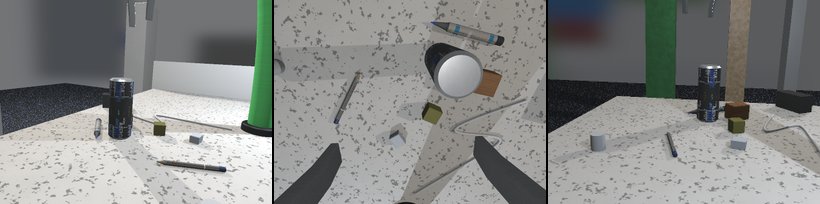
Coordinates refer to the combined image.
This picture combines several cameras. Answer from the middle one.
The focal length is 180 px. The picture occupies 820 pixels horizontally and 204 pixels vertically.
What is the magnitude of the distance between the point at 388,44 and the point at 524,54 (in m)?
0.235

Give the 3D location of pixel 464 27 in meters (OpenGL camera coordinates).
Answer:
(0.086, 0.119, -0.288)

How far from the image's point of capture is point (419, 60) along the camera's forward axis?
319 millimetres

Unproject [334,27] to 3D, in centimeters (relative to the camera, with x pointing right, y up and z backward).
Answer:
(-12.3, 12.1, -29.9)

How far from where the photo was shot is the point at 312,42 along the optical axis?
30.7cm

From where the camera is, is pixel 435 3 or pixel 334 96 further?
pixel 334 96

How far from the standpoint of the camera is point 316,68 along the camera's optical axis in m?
0.322

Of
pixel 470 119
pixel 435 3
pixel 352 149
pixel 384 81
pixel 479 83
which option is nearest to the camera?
pixel 479 83

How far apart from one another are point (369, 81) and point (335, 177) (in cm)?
24.4

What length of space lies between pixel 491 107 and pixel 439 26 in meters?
0.182

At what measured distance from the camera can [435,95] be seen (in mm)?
342

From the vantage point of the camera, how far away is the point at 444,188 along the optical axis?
42.7cm

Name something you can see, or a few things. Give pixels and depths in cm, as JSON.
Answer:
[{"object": "pencil", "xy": [347, 98], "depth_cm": 33.6}, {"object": "can", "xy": [453, 70], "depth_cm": 19.1}, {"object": "marker", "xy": [470, 33], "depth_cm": 28.9}, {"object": "block", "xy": [489, 83], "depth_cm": 29.6}, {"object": "cube", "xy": [431, 113], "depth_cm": 32.6}]

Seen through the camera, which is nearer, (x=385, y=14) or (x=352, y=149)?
(x=385, y=14)

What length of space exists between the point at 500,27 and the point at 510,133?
0.683 ft

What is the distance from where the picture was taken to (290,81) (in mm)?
331

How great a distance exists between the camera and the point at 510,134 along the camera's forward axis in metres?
0.375

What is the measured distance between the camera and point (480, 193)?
0.434 meters
